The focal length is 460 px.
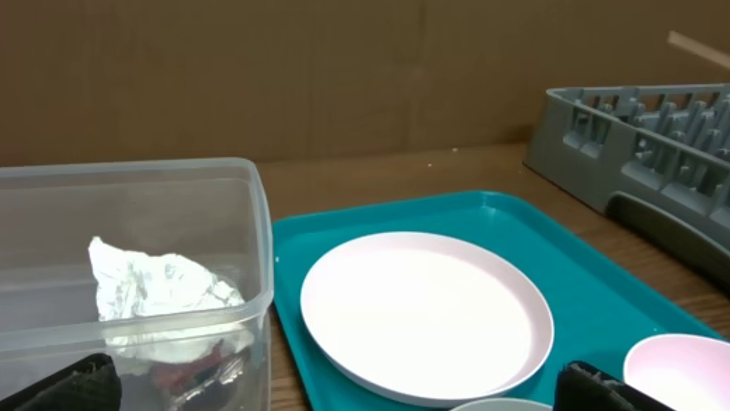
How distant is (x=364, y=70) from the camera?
0.600 metres

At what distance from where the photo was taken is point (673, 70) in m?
0.773

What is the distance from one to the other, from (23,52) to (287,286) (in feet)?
1.286

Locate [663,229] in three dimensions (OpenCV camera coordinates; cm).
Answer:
(30.3, 2.5, 47.7)

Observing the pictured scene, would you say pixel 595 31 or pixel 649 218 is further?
pixel 595 31

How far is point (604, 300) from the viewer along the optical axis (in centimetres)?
39.5

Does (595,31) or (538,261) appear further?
(595,31)

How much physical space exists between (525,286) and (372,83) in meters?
0.352

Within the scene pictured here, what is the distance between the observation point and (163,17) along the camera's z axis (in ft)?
1.636

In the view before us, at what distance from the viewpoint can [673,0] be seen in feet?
2.337

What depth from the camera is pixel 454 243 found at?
419 millimetres

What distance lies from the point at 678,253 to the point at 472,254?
22.3cm

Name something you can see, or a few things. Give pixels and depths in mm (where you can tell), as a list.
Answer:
- red-and-silver wrapper [193, 378]: 219 mm
- clear tub [73, 188]
- tissue wad [156, 288]: 279 mm

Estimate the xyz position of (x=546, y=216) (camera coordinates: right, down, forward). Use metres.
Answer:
(0.189, 0.012, 0.486)

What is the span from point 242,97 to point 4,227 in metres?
0.307

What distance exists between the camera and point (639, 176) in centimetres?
49.9

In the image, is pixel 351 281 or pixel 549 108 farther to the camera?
pixel 549 108

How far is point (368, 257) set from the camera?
1.335ft
